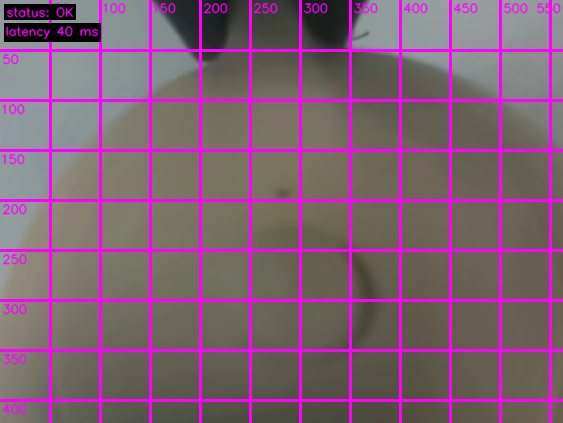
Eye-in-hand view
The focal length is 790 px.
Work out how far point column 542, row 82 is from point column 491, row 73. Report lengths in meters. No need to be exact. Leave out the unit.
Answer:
0.02
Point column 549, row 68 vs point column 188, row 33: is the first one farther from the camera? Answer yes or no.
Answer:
yes
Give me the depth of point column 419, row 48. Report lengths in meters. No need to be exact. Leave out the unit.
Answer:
0.29
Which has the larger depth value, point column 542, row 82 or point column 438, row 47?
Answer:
point column 438, row 47
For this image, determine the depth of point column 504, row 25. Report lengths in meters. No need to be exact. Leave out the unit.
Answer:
0.26
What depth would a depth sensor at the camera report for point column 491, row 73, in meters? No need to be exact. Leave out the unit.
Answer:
0.26
